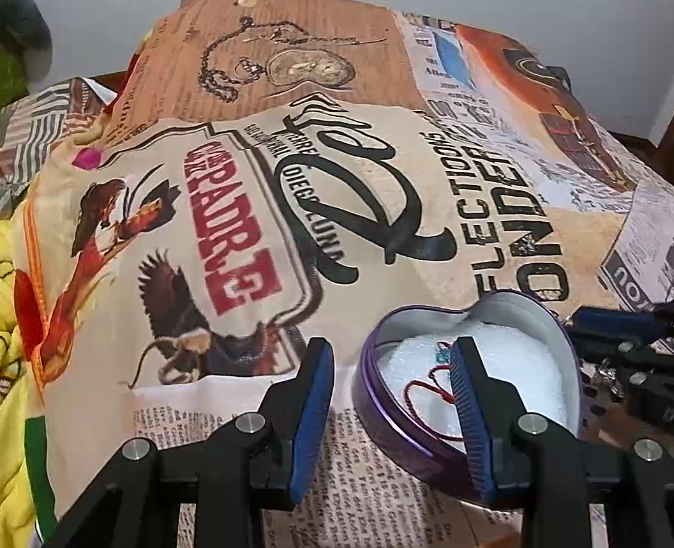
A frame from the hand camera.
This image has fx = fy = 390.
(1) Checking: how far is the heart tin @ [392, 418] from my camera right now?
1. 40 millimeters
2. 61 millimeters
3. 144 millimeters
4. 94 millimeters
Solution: 3
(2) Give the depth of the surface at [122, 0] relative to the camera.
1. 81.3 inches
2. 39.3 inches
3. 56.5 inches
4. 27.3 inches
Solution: 2
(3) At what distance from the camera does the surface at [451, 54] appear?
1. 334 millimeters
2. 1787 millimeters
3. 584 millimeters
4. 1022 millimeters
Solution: 3
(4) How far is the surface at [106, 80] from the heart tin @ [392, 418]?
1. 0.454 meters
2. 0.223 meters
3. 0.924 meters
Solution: 3
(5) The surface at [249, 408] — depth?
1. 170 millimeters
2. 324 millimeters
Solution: 1
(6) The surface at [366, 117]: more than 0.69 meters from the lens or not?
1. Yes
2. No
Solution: 2
